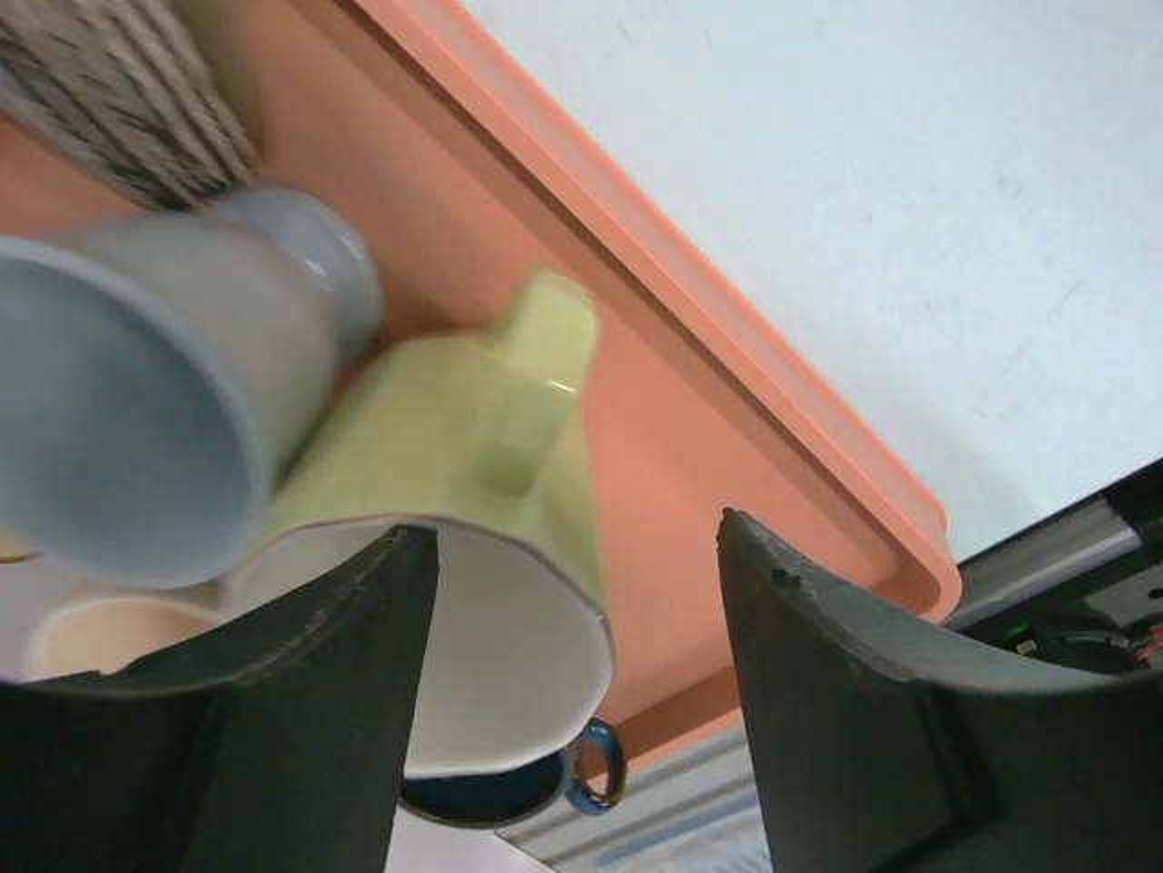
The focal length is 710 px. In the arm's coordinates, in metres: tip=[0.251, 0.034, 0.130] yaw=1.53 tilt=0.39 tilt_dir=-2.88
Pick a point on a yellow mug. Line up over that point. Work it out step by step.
Yellow mug: at (502, 681)
Going straight down, the gripper lands at: (618, 351)
Gap right in the image ≈ -0.019 m
Gap up in the image ≈ -0.044 m
Image right, in the arm's axes = (cos(yaw), sin(yaw)) = (cos(1.53), sin(1.53)) = (0.041, 0.999)
Image up, in the arm's axes = (-sin(yaw), cos(yaw)) = (-0.999, 0.041)
Move = gap right · image right + gap up · image up = -0.019 · (0.041, 0.999) + (-0.044) · (-0.999, 0.041) = (0.043, -0.021) m
New position = tip + move = (0.251, 0.034) + (0.043, -0.021) = (0.294, 0.013) m
Length of the move = √(0.043² + (-0.021)²) = 0.048 m
Lined up to begin with (within 0.02 m)? 0.048 ≥ 0.02, so no
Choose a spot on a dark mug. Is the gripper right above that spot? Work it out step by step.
Dark mug: at (491, 801)
Going straight down, the gripper lands at: (618, 351)
Gap right in the image ≈ -0.045 m
Gap up in the image ≈ -0.173 m
Image right, in the arm's axes = (cos(yaw), sin(yaw)) = (cos(1.53), sin(1.53)) = (0.041, 0.999)
Image up, in the arm's axes = (-sin(yaw), cos(yaw)) = (-0.999, 0.041)
Move = gap right · image right + gap up · image up = -0.045 · (0.041, 0.999) + (-0.173) · (-0.999, 0.041) = (0.171, -0.052) m
New position = tip + move = (0.251, 0.034) + (0.171, -0.052) = (0.422, -0.018) m
Length of the move = √(0.171² + (-0.052)²) = 0.179 m
Lined up (within 0.02 m)? 0.179 ≥ 0.02, so no
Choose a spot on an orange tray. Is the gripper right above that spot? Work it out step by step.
Orange tray: at (402, 117)
Going straight down, the gripper lands at: (618, 351)
Gap right in the image ≈ -0.063 m
Gap up in the image ≈ 0.071 m
Image right, in the arm's axes = (cos(yaw), sin(yaw)) = (cos(1.53), sin(1.53)) = (0.041, 0.999)
Image up, in the arm's axes = (-sin(yaw), cos(yaw)) = (-0.999, 0.041)
Move = gap right · image right + gap up · image up = -0.063 · (0.041, 0.999) + 0.071 · (-0.999, 0.041) = (-0.074, -0.060) m
New position = tip + move = (0.251, 0.034) + (-0.074, -0.060) = (0.177, -0.026) m
Length of the move = √((-0.074)² + (-0.060)²) = 0.095 m
Lined up (within 0.02 m)? 0.095 ≥ 0.02, so no
